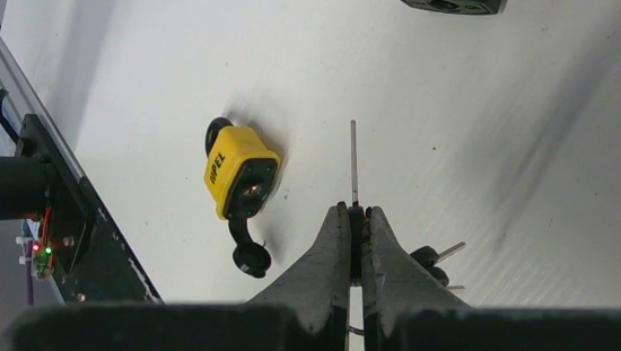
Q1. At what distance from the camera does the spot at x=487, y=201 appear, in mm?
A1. 205 millimeters.

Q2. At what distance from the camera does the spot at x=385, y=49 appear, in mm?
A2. 244 millimeters.

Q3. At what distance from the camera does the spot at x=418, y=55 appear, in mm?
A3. 230 millimeters.

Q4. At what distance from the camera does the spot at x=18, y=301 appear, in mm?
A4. 601 millimeters.

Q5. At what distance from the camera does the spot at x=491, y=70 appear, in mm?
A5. 204 millimeters.

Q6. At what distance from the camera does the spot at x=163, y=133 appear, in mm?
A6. 393 millimeters.

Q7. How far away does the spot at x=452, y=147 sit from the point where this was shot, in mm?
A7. Looks like 217 millimeters.

